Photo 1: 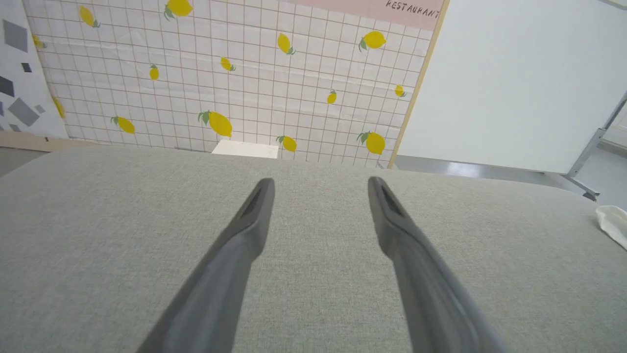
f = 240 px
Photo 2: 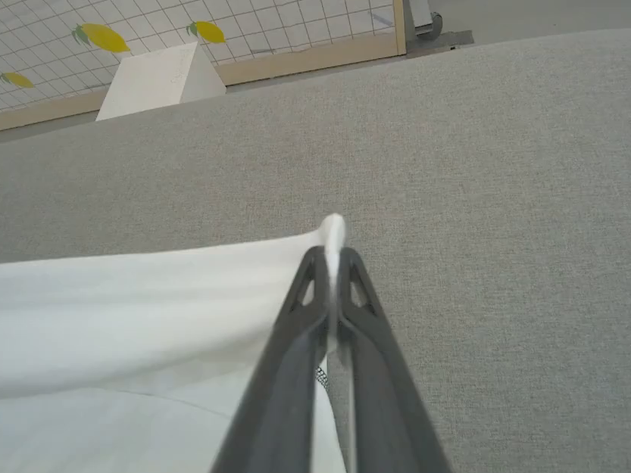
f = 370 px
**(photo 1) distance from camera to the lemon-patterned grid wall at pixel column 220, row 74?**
0.790 metres

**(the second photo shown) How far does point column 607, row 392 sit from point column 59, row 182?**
0.517 metres

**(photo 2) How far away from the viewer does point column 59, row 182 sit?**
0.413 metres

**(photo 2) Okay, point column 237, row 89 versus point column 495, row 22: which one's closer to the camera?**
Point column 495, row 22

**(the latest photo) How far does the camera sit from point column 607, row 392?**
0.208 metres

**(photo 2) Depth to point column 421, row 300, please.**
0.250 metres

